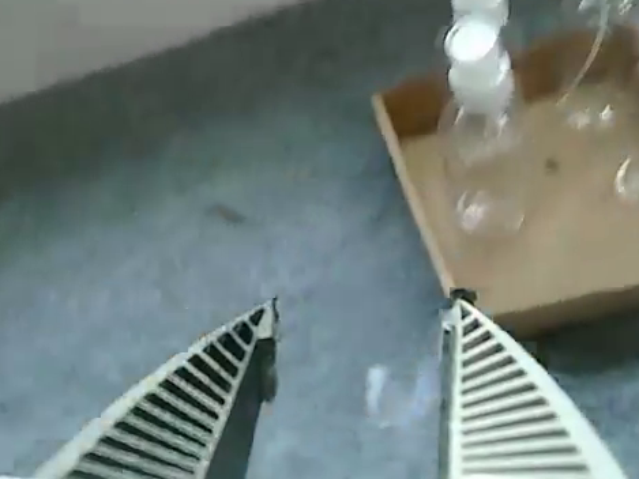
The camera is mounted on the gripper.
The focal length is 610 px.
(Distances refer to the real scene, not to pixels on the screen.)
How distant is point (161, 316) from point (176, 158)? ~115 millimetres
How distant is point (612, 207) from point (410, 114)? ~121 millimetres
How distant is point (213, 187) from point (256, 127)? ~52 millimetres
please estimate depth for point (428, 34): ~410 millimetres
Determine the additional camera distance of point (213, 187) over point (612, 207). ~75 millimetres
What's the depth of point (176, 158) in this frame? ~413 millimetres
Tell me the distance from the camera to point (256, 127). ~408 millimetres
